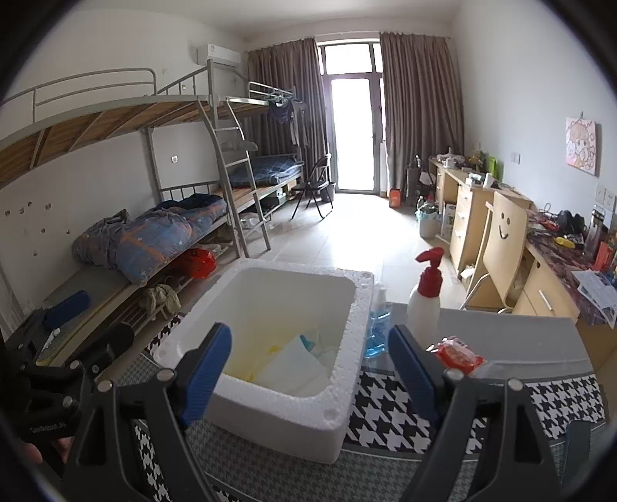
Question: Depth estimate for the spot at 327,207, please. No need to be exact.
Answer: 10 feet

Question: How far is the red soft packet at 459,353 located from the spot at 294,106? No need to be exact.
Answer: 11 feet

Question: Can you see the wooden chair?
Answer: yes

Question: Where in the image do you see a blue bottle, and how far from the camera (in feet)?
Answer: 376,324, 1 foot

